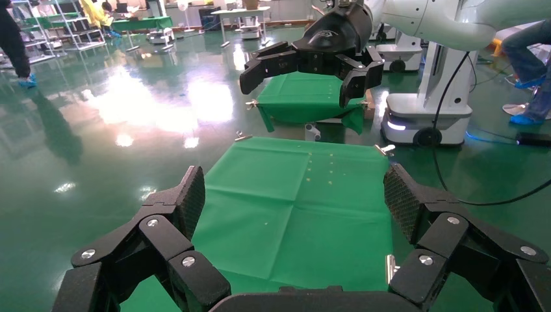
What depth does the camera see the point at [307, 183] at? Measure in cm.
Answer:
About 92 centimeters
I'd like the distance from the camera to the point at [145, 143]. Measure in cm.
Answer:
About 261 centimeters
distance from camera to the point at [284, 156]? Measure in cm.
Answer:
About 106 centimeters
